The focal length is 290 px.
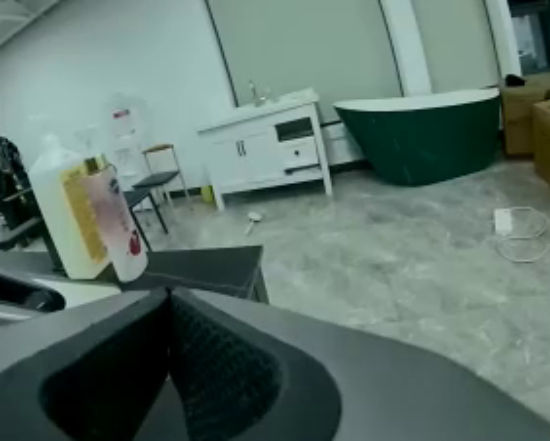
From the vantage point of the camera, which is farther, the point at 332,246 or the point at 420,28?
the point at 420,28

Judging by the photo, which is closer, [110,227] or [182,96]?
[110,227]

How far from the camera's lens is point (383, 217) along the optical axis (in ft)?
6.597

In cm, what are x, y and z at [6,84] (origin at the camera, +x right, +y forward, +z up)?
(-376.9, 273.8, 184.2)

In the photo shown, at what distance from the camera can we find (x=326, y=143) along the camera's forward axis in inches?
107.54

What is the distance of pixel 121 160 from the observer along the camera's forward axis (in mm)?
2735

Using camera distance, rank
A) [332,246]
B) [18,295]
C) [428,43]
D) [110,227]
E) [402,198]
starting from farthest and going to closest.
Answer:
[428,43] → [402,198] → [332,246] → [110,227] → [18,295]

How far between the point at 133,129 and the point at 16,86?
7.177ft

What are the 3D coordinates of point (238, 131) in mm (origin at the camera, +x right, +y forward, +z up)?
(-268, 2299, 703)

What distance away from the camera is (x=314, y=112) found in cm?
219.5

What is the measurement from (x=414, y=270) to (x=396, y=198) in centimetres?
81.0

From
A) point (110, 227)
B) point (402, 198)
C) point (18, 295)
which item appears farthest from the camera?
point (402, 198)

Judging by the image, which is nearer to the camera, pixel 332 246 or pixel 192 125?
pixel 332 246

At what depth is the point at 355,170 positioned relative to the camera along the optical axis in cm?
282.9

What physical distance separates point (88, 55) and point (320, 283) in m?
3.290

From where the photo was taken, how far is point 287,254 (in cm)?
185.3

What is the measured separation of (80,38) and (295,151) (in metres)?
2.771

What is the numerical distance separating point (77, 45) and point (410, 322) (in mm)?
3879

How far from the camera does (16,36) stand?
240.7 cm

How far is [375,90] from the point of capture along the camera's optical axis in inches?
105.05

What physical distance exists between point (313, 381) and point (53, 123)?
166.37 inches

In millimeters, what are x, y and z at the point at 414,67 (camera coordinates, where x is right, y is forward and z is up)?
(1298, 2426, 1246)

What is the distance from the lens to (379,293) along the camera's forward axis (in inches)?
56.32
